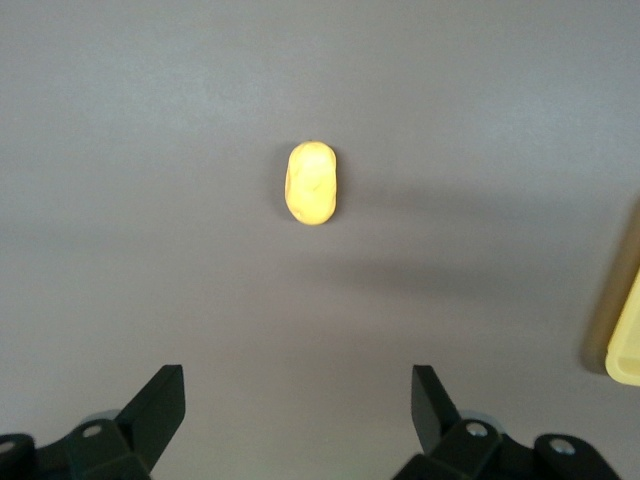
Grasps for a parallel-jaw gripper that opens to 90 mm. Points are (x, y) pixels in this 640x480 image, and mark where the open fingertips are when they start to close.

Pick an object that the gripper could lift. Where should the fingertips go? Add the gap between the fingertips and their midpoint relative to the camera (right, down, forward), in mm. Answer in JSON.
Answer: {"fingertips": [[276, 183], [344, 183]], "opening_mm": 77, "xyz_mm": [-14, -68, 434]}

